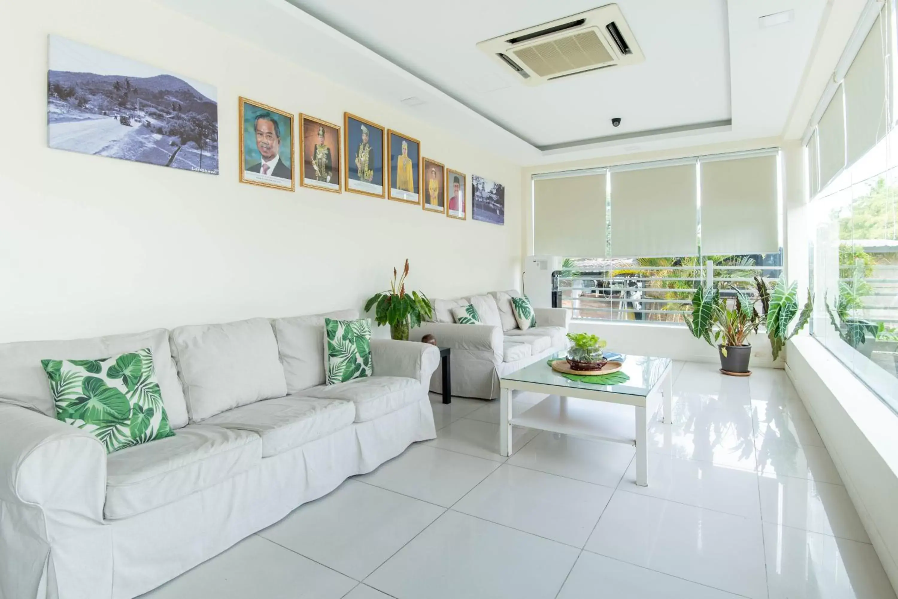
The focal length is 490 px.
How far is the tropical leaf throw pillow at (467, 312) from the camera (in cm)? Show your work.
Edge pixels: (451, 314), (478, 314)
Physical span ≈ 27.1 cm
Span in the image = 478 - 451 = 27 px
Distance from the camera = focal length * physical span / span in the image = 490 * 27.1 / 27 = 491.8 cm
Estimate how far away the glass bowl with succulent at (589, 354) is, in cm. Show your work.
Edge pixels: (566, 359), (606, 359)
Physical span ≈ 28.2 cm
Span in the image = 606 - 566 = 40 px
Distance from the camera = focal length * physical span / span in the image = 490 * 28.2 / 40 = 345.4 cm
